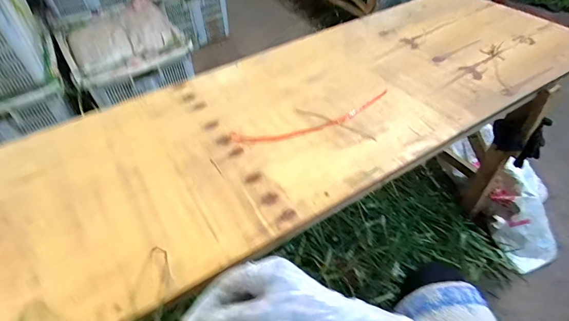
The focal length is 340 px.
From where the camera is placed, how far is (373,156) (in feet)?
1.83

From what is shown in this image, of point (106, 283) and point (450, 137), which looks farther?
point (450, 137)

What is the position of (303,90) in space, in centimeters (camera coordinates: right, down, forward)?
(3.9, -14.6, 71.3)

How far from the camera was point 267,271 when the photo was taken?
30.6 cm

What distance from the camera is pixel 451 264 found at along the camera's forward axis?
1.06 meters

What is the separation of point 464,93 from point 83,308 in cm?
71.0

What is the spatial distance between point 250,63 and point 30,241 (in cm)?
54.8

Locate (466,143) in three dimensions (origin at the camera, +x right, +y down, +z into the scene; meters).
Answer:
(0.632, -0.058, 1.188)

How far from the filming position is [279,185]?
527mm

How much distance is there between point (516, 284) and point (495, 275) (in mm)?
61

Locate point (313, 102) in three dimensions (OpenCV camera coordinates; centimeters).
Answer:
(5.9, -11.8, 69.0)

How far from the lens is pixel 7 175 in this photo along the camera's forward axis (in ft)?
1.91

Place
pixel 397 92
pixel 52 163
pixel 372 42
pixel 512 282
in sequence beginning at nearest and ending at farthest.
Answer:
1. pixel 52 163
2. pixel 397 92
3. pixel 372 42
4. pixel 512 282

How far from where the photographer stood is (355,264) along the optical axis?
1011 millimetres

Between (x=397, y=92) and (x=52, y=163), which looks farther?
(x=397, y=92)

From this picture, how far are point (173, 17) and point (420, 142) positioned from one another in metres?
1.86

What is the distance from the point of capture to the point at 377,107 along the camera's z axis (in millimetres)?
649

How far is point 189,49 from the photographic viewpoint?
146.9 cm

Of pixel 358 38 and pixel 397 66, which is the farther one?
pixel 358 38

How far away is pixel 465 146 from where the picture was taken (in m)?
1.20

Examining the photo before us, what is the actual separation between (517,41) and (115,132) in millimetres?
925

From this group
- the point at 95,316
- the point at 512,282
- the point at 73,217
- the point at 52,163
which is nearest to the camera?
the point at 95,316

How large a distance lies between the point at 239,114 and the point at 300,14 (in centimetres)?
225.1
